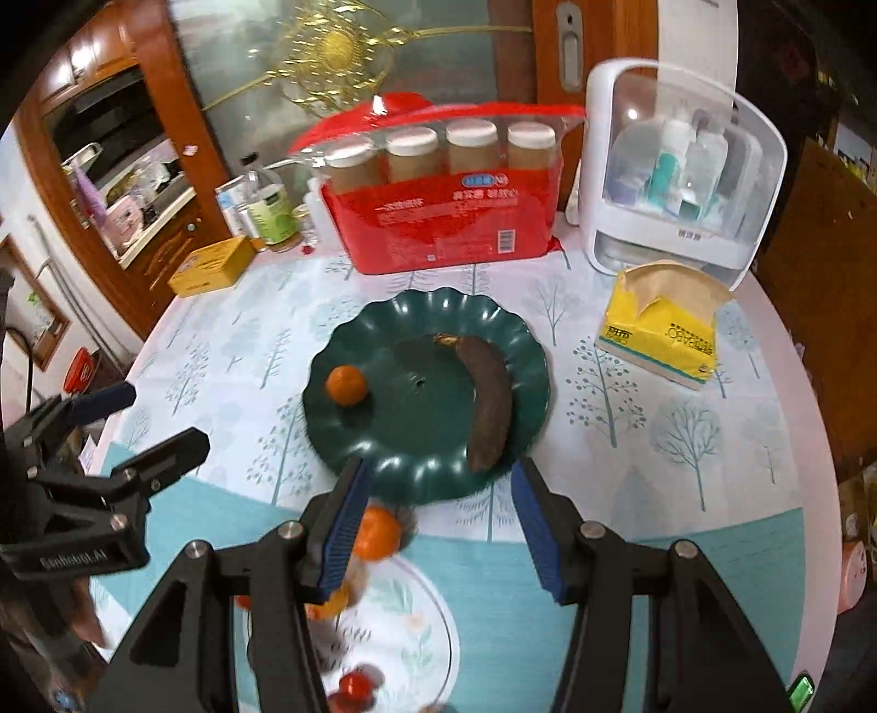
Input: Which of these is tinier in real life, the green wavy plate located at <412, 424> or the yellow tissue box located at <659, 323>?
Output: the yellow tissue box
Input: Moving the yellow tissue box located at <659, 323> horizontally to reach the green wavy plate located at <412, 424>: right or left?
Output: left
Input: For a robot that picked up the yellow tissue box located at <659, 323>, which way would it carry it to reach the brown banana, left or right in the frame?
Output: left
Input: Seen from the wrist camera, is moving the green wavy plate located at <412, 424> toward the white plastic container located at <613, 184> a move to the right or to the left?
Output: right
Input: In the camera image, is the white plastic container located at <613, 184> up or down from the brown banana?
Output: up
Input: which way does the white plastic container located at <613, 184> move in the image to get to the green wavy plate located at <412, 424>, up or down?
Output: down
